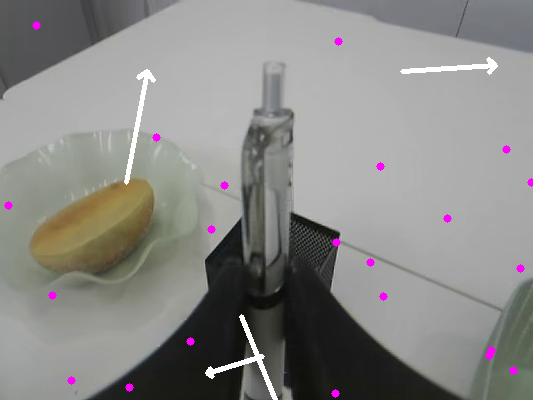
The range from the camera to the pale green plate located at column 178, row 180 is 453 mm.
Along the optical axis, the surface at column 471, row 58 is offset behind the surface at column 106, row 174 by 254 mm.
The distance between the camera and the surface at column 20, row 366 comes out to 333 mm.
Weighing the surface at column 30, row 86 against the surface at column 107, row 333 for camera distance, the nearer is the surface at column 107, row 333.
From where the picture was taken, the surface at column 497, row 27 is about 803 mm away.
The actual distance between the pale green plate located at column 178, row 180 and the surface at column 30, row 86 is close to 396 mm.
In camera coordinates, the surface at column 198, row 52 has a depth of 762 mm.
